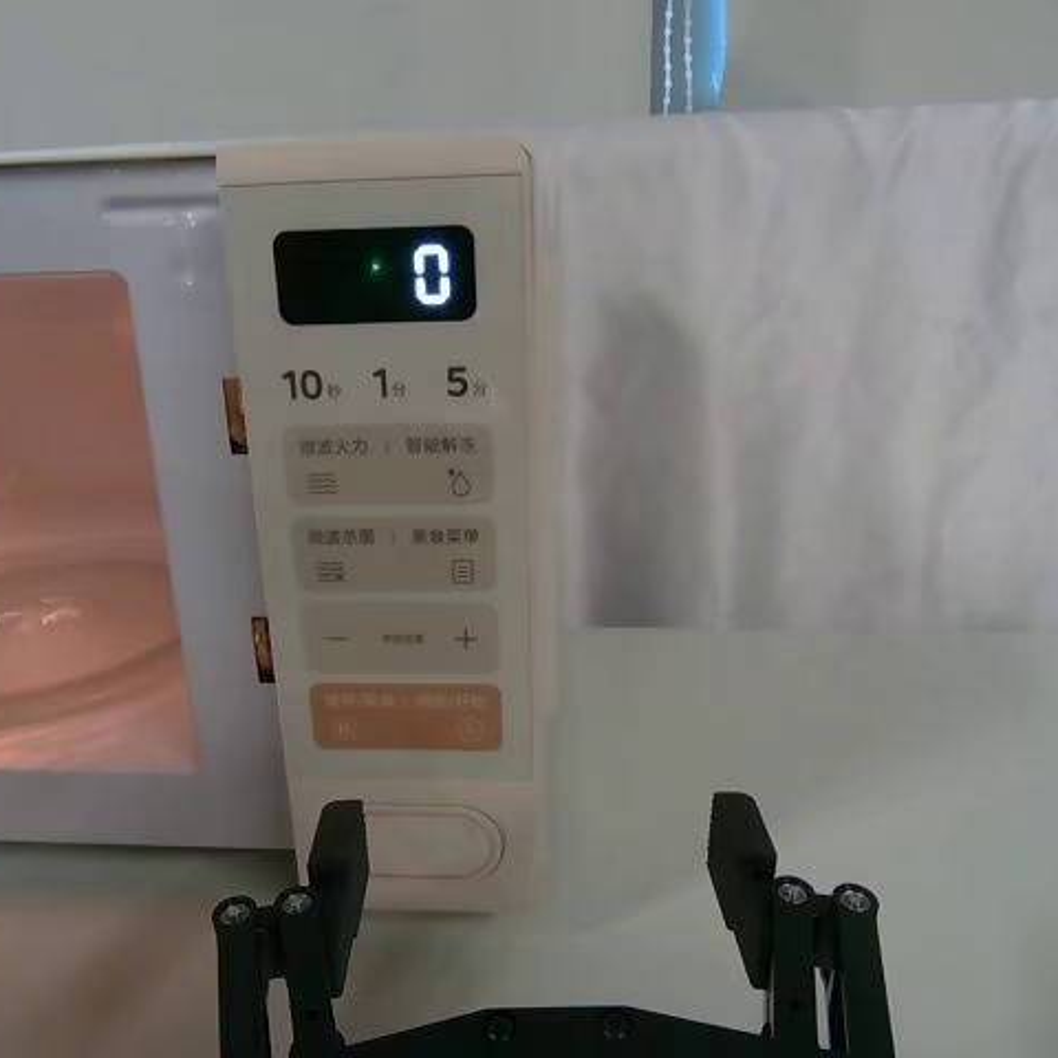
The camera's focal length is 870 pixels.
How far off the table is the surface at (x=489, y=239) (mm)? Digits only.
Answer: 226
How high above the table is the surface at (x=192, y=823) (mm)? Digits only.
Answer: 29
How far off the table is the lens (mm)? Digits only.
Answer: 229
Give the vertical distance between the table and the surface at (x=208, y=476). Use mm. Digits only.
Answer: 163
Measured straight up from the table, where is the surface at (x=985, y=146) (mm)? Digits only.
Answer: 270
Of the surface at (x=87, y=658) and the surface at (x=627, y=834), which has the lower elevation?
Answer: surface at (x=627, y=834)
